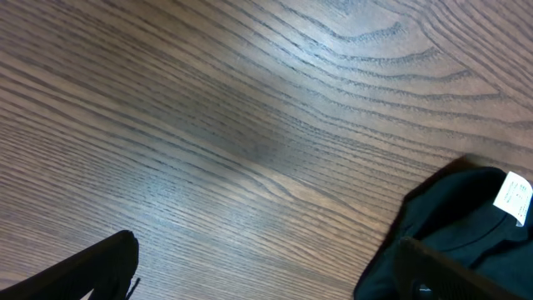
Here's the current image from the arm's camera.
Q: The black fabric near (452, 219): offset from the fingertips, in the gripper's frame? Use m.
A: right by 0.146, down by 0.069, forward by 0.096
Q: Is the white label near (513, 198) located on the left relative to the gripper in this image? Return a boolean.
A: False
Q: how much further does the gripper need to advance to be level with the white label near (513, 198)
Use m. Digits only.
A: 0.080
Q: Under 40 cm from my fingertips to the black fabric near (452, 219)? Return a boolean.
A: True
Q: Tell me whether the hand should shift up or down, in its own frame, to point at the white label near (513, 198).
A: down
